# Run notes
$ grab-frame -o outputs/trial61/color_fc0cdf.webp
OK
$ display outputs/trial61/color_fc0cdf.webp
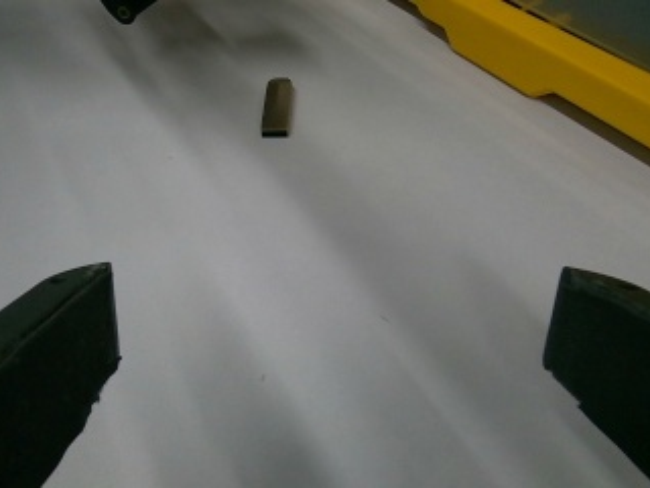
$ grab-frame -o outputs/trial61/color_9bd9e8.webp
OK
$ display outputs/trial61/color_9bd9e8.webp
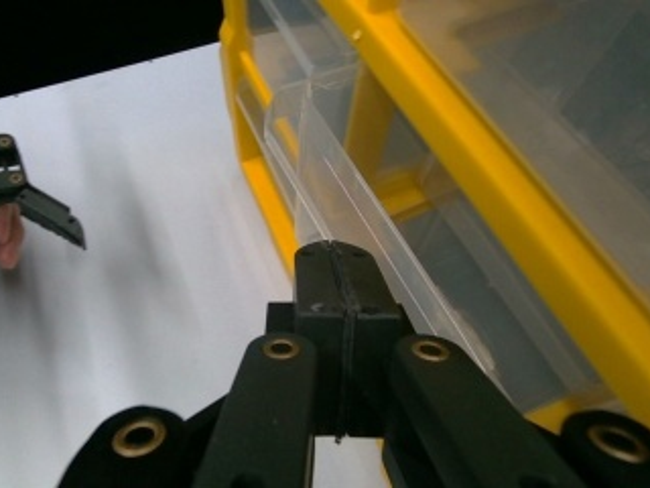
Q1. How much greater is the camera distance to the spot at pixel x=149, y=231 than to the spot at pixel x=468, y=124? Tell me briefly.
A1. Around 22.4 centimeters, I think.

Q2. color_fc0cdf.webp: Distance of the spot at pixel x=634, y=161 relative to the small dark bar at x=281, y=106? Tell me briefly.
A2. Close to 14.7 centimeters.

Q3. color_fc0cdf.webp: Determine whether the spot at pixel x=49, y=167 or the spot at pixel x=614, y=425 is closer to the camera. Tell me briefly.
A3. I'd say the spot at pixel x=614, y=425.

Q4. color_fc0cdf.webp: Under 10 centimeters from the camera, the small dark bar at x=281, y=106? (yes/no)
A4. No.

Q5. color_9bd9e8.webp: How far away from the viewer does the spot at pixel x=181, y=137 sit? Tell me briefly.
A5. It's roughly 37.0 centimeters from the lens.

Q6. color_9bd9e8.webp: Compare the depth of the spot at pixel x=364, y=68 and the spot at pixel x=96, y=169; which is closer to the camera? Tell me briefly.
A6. It's the spot at pixel x=364, y=68.

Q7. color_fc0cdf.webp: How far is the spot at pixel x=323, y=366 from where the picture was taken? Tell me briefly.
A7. Around 14.0 centimeters.

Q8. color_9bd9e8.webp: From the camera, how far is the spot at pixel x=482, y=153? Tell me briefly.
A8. I'd say 9.8 centimeters.

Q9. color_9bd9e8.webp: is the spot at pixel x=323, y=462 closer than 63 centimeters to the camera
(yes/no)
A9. Yes.

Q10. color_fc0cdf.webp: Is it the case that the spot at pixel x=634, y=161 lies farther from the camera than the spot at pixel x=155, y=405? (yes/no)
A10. Yes.

